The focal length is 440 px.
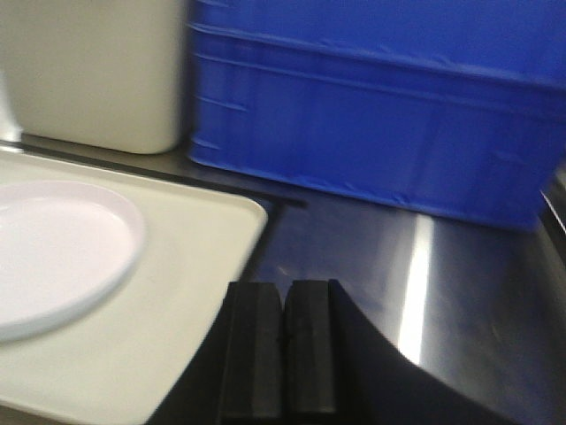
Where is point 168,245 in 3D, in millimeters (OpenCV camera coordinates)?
(-102, 44, 396)

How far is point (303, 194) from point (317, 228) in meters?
0.07

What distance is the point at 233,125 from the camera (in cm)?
50.8

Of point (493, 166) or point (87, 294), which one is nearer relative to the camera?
point (87, 294)

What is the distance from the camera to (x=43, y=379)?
0.27 metres

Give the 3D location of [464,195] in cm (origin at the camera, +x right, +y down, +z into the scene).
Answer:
(20.0, -0.2, 47.9)

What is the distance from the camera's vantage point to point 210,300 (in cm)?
34.1

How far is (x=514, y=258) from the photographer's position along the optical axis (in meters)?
0.44

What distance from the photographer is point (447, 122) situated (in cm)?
44.7

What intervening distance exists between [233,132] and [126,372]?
301 millimetres

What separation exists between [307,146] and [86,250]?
0.833 feet

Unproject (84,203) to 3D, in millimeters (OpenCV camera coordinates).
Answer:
(-190, 6, 424)

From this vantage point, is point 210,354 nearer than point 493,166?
Yes

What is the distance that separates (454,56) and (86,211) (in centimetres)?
37.9

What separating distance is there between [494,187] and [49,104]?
521 millimetres

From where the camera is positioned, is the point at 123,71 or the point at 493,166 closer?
the point at 493,166

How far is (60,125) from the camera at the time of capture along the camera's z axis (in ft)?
1.79

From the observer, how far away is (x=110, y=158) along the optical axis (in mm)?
539

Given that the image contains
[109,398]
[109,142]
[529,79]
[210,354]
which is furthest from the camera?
[109,142]

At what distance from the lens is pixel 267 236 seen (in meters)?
0.43

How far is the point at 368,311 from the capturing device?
0.35 meters

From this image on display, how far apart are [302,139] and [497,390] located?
30.4 centimetres

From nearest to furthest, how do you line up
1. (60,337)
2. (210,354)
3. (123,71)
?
(210,354), (60,337), (123,71)
